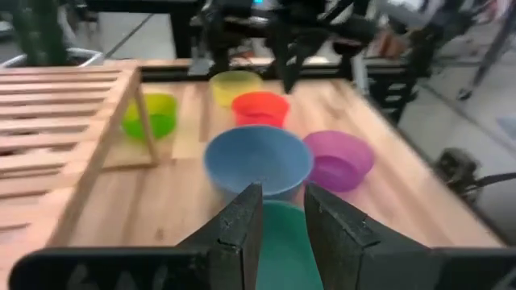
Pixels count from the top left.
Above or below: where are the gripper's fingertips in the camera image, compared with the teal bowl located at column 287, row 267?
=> Above
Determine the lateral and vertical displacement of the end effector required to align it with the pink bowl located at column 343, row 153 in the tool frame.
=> 13.4 cm right / 11.1 cm down
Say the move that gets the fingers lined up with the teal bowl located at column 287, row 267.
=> 2.0 cm right / 17.1 cm down
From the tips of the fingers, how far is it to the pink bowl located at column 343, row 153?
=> ~37.4 cm
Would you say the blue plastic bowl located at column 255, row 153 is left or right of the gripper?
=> Left
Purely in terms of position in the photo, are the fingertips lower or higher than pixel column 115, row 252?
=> Higher
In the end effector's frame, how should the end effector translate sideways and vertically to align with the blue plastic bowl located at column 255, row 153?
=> 2.0 cm left / 10.0 cm down
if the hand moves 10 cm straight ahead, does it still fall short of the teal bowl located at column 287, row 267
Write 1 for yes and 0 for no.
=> 1
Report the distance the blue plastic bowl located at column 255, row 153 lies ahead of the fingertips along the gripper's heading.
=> ~30.3 cm
